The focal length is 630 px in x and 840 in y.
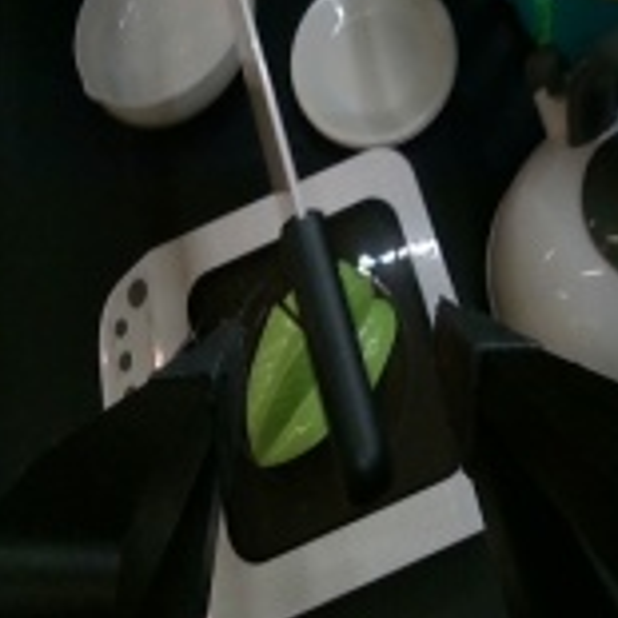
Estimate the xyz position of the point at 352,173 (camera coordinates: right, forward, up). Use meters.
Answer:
(0.024, 0.343, 0.056)

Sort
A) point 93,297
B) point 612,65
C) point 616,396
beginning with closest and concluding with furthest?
point 616,396, point 612,65, point 93,297

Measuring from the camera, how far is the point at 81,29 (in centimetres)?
40.1

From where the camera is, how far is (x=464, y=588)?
0.979 ft

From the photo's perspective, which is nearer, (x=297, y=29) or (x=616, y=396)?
(x=616, y=396)

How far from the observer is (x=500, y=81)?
382mm

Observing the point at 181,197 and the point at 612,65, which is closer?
the point at 612,65

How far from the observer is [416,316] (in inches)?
12.49

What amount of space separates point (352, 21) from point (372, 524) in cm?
24.4

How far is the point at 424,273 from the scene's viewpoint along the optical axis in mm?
324

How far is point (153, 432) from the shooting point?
0.314 feet

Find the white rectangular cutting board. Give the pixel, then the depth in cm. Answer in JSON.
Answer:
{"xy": [197, 316], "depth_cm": 33.1}

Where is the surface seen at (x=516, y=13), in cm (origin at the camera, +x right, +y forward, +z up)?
(13.3, 39.4, 14.2)

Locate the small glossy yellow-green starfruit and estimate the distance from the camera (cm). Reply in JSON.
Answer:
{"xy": [277, 396], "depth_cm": 28.1}

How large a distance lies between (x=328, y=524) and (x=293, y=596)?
28 mm

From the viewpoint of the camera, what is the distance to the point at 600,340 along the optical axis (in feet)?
0.902

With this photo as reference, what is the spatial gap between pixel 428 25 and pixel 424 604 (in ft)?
0.836

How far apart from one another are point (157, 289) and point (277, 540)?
0.390 ft

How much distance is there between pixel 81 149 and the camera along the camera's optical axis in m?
0.414
